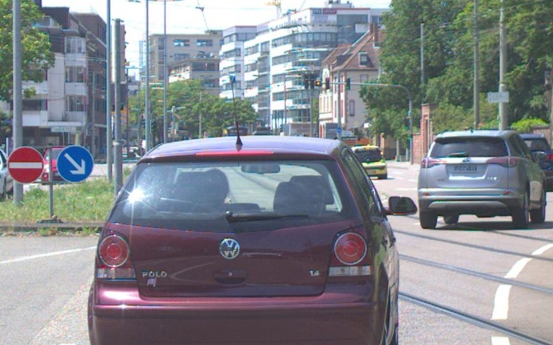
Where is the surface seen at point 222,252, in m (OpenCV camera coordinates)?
(-0.27, 0.40, 10.89)

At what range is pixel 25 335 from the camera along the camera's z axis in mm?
16262

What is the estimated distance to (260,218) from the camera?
11.2 m

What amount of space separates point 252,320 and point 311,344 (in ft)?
1.04

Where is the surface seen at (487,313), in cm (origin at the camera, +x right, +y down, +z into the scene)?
(175, 117, 1813)

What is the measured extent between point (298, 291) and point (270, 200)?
0.49 m

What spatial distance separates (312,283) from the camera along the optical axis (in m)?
10.9

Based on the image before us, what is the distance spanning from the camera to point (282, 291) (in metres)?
10.9

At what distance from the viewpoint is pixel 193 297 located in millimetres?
10881

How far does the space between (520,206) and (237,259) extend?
2479 centimetres

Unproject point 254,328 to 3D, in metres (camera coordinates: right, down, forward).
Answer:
(-0.11, 0.78, 10.88)

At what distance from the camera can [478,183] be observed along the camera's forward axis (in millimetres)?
35288

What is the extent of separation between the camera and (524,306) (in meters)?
18.8

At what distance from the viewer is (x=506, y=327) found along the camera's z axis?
16.7 meters

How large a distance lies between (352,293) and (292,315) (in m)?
0.32

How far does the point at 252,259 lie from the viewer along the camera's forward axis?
10728 millimetres

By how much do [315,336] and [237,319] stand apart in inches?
15.6
